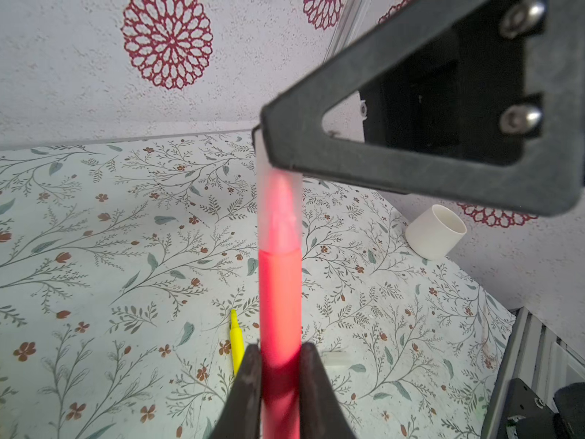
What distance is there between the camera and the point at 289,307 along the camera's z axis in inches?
3.32

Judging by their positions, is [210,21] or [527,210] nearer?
[527,210]

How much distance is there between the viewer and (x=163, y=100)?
525 millimetres

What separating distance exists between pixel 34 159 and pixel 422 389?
0.68 meters

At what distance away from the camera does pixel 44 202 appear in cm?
34.0

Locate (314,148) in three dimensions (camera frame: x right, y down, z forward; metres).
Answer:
(0.006, -0.018, 0.066)

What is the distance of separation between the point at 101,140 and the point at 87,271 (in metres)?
0.29

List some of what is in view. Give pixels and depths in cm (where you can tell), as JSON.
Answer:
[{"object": "clear cap", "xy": [280, 212]}, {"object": "red-pink pen", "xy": [279, 297], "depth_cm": 8.3}]

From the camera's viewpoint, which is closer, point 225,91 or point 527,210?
point 527,210

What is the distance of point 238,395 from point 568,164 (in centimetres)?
10.2

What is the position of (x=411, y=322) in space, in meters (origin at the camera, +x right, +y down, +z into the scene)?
(0.205, 0.168, 0.435)

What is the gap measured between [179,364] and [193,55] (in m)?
0.54

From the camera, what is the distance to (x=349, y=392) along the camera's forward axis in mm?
324

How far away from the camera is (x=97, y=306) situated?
0.28 m

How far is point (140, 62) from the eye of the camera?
45.3 cm

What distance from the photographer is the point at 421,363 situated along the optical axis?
15.36 inches

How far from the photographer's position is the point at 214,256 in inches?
15.00

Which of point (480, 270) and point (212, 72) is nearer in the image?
point (212, 72)
